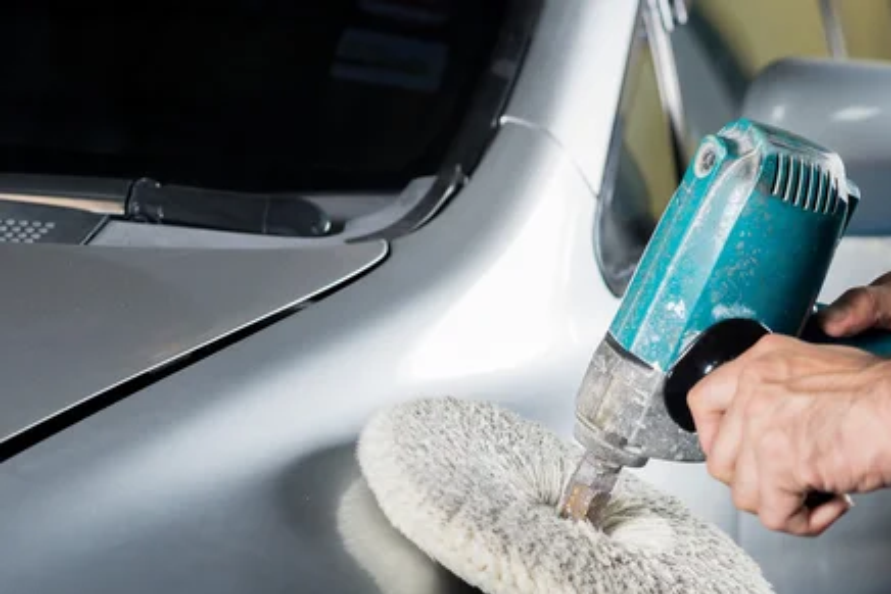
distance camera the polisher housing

1.217 m

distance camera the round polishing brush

1.162 m

